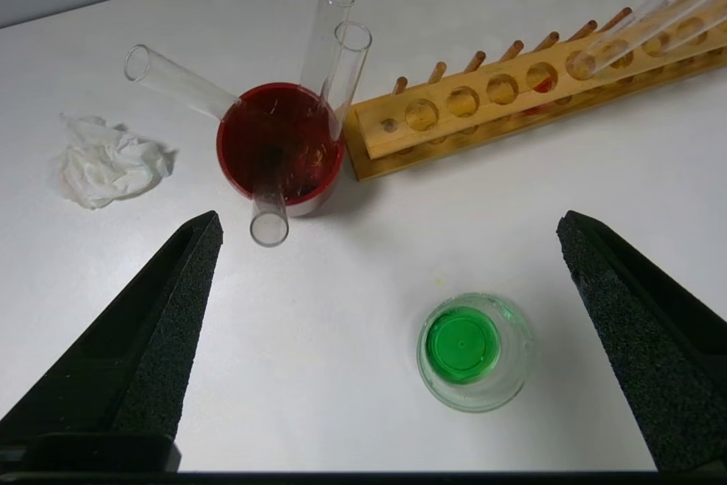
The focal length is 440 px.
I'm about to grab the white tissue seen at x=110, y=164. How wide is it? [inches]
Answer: 3.5 in.
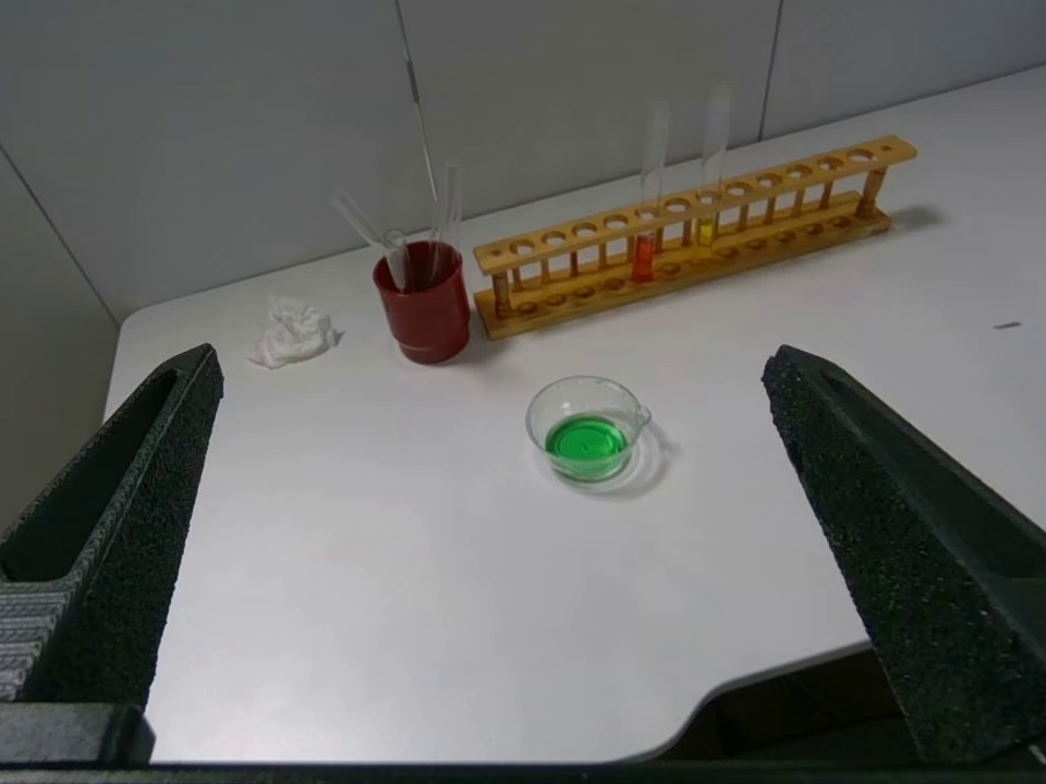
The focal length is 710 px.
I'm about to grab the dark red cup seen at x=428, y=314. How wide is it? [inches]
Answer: 2.8 in.
